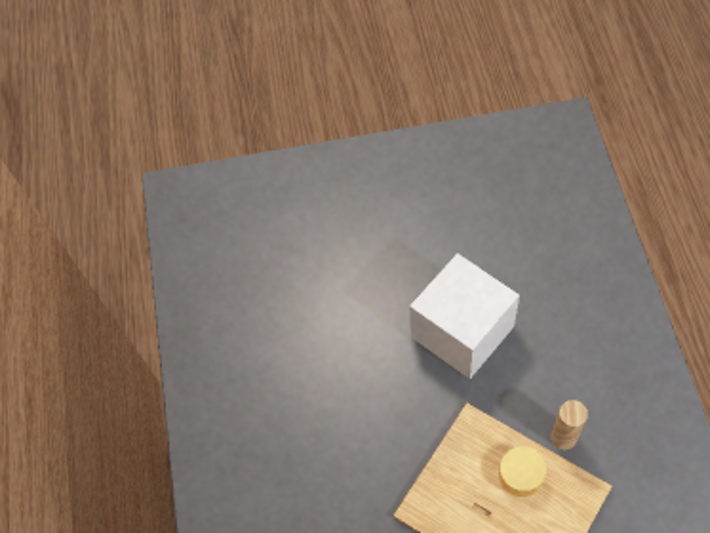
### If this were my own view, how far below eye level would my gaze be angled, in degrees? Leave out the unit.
59

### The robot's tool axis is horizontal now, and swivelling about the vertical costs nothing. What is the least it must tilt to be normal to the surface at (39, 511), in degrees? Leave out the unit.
0

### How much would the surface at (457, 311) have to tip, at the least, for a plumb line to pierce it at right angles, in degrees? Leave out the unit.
0

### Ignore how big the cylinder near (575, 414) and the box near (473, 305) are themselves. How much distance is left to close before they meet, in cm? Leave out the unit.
11.3

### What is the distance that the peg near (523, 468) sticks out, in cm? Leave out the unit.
2.5

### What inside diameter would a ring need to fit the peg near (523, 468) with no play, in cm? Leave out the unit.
5.0

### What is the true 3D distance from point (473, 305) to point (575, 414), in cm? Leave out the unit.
16.8

